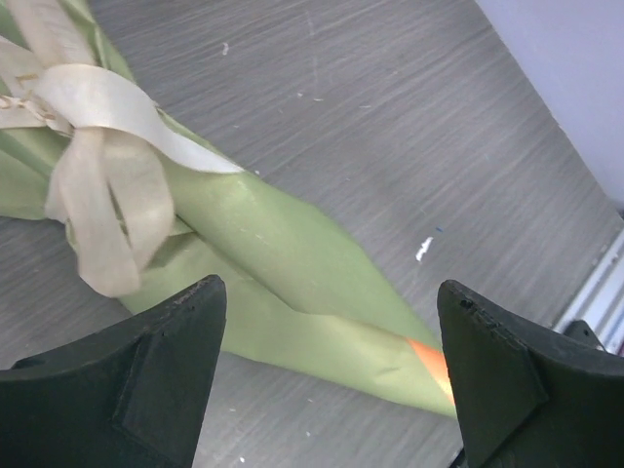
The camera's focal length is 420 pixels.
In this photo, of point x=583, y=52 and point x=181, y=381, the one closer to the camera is point x=181, y=381.
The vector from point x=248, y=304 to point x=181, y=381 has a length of 0.168 meters.
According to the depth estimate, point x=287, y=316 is 0.274 meters from the camera.
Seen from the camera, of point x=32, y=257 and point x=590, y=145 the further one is point x=590, y=145.
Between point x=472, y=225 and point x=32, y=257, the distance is 0.367 meters.
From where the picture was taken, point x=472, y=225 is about 0.415 meters away.
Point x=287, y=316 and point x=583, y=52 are 0.459 meters apart.
